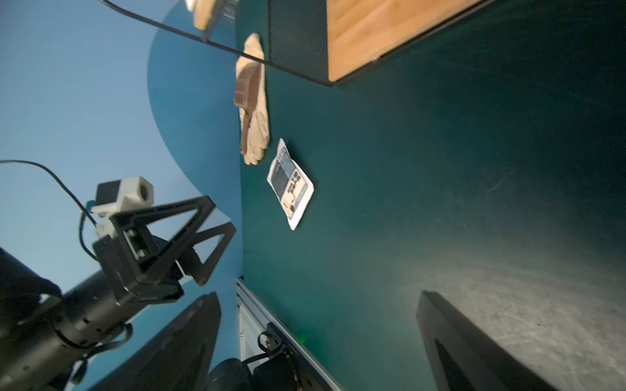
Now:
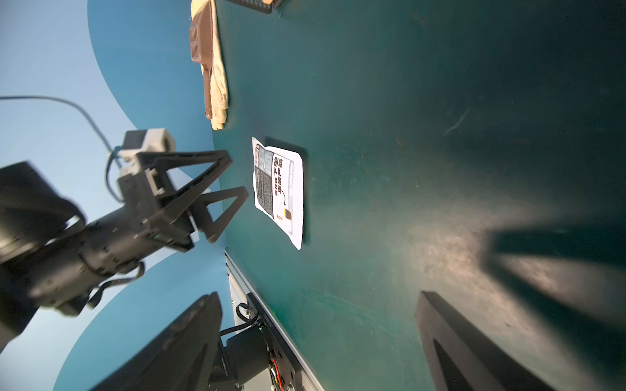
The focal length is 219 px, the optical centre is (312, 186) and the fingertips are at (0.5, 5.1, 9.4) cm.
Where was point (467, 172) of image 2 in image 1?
[504, 219]
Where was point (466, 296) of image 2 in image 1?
[506, 306]
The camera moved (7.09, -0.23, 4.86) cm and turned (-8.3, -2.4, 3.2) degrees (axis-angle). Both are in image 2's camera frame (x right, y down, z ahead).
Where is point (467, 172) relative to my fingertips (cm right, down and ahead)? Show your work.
Same point in image 1: (504, 219)
Lens distortion: small
Without the rotation = (504, 219) rotated by (8.3, 2.4, -3.2) degrees = (520, 176)
Parallax in x = 520 - 467 = 53 px
Pixels from centre = 520 - 312 = 208 px
Depth = (focal length * move right - pixels from centre * move ahead) / parallax = (219 * 7.09 - 208 * 4.86) / 53 = (1552.71 - 1010.88) / 53 = 541.83 / 53 = 10.2 cm
Right of the camera = (x - centre x) * depth / focal length = (467 - 312) * 10.2 / 219 = 7.2 cm
Down from the camera = (y - centre y) * depth / focal length = (172 - 186) * 10.2 / 219 = -0.7 cm
From the fingertips = (right, down, depth) - fingertips = (7.2, -0.7, 10.2) - (0.5, 5.1, 9.4) = (6.7, -5.8, 0.8) cm
Is that point where the fingertips would close? no
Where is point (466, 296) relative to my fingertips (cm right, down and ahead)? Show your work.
Same point in image 1: (506, 306)
Lens distortion: small
Without the rotation = (506, 306) rotated by (8.3, 2.4, -3.2) degrees = (515, 261)
Parallax in x = 515 - 466 = 49 px
Pixels from centre = 515 - 312 = 203 px
Depth = (focal length * move right - pixels from centre * move ahead) / parallax = (219 * 7.09 - 203 * 4.86) / 49 = (1552.71 - 986.58) / 49 = 566.13 / 49 = 11.6 cm
Right of the camera ~ 8.2 cm
Down from the camera ~ 5.4 cm
From the fingertips = (right, down, depth) - fingertips = (8.2, 5.4, 11.6) - (0.5, 5.1, 9.4) = (7.7, 0.3, 2.2) cm
Is that point where the fingertips would close? no
